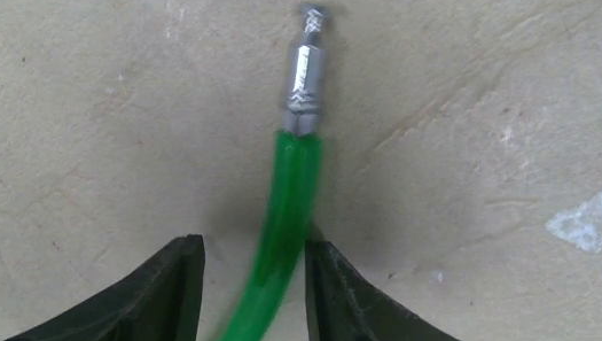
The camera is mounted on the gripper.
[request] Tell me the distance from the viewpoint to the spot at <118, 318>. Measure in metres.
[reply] 0.084 m
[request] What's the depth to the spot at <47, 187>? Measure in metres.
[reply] 0.162 m
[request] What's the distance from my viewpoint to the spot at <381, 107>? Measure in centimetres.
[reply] 13.4 cm
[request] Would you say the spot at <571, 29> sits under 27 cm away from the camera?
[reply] yes
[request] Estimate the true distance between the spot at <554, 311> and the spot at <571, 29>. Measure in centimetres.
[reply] 8.1 cm
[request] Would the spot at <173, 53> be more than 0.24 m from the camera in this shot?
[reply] no
